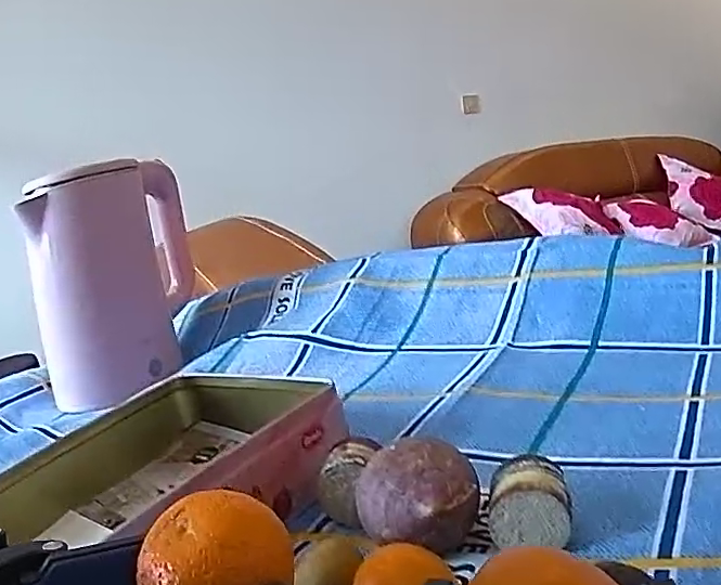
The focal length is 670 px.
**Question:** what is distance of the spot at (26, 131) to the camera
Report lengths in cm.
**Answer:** 218.3 centimetres.

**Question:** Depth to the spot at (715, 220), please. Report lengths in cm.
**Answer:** 275.6 centimetres.

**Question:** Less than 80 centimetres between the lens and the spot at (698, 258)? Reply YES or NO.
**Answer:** YES.

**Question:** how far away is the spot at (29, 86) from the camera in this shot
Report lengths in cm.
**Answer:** 216.7 centimetres.

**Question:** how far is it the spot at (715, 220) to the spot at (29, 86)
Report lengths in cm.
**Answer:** 293.7 centimetres.

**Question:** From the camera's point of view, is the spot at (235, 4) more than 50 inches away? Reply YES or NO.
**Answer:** YES.

